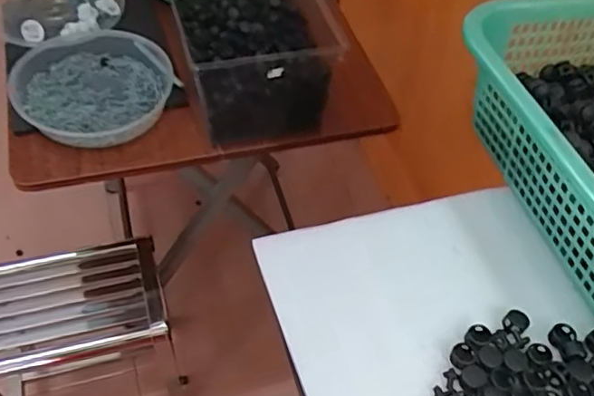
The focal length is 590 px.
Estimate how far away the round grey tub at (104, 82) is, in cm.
87.3
